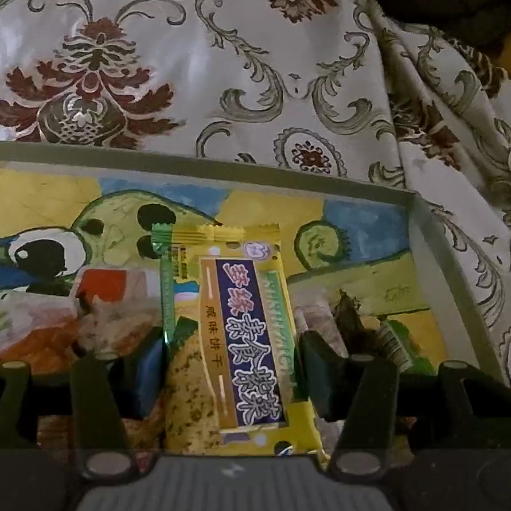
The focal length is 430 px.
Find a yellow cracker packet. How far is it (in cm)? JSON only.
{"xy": [237, 396], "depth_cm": 12.9}
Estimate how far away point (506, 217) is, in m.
0.31
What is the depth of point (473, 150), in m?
0.38
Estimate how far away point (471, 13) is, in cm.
48.1
